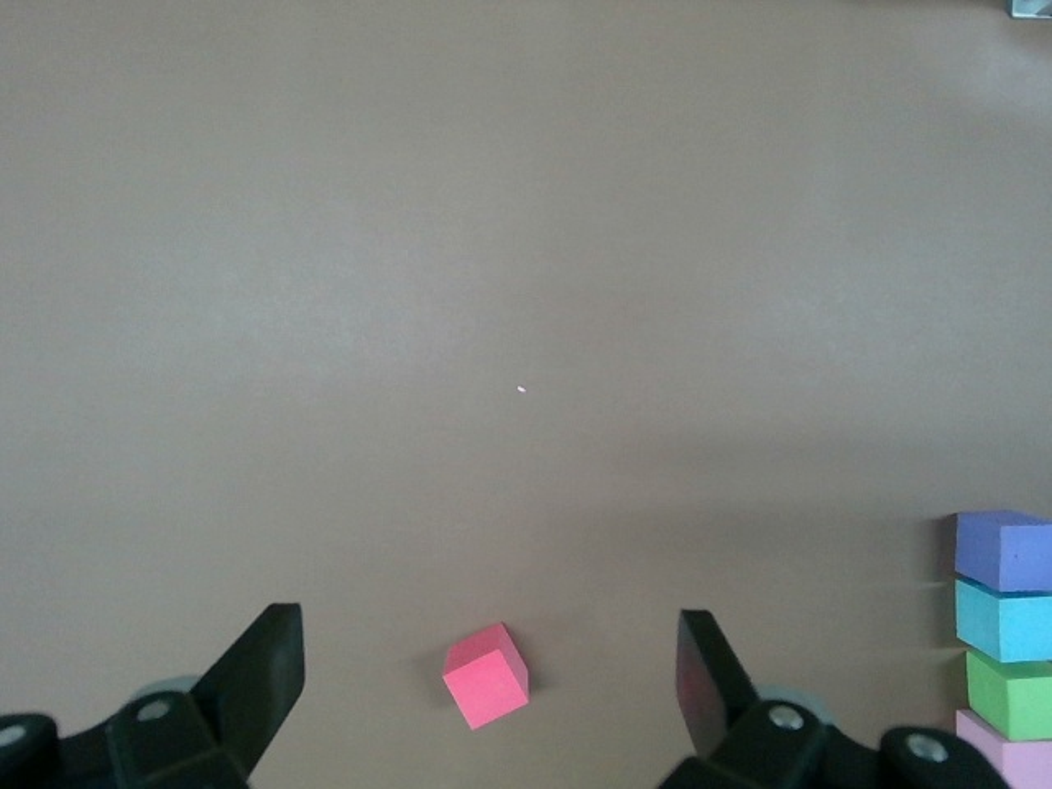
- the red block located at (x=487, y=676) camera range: 58.6 cm
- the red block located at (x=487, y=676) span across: 7.6 cm
